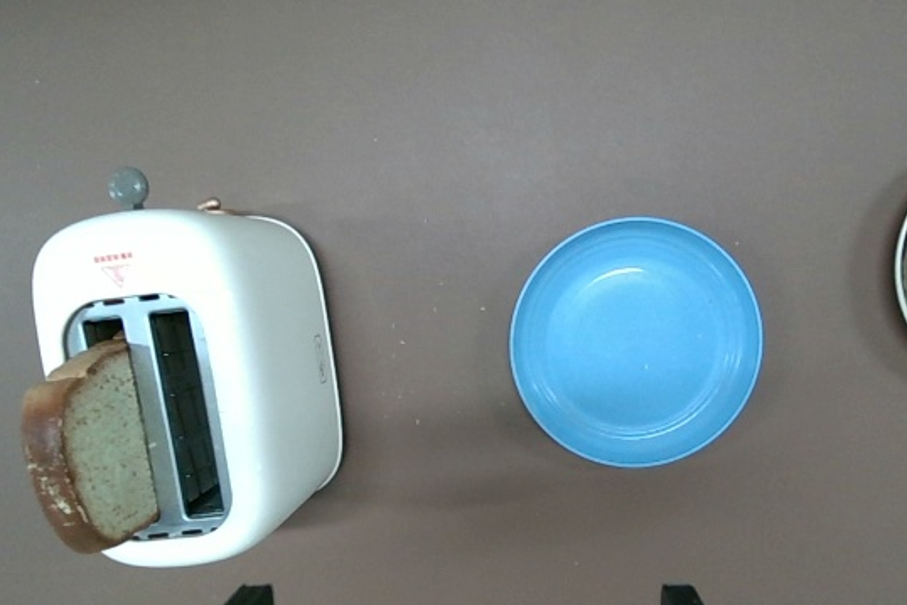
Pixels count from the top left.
**Question:** If a plan requires the toaster to be left of the gripper in the camera view, is that requirement met?
**Answer:** yes

**Question:** Which thirds line would the toaster have to cross the centre of the frame to reach: left or right?
**Answer:** right

